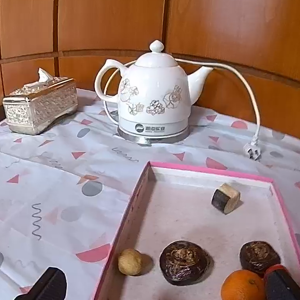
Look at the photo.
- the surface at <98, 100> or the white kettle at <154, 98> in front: the white kettle at <154, 98>
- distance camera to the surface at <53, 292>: 8.3 centimeters
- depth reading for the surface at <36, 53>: 74.0 centimeters
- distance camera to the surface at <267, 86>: 48.1 centimeters
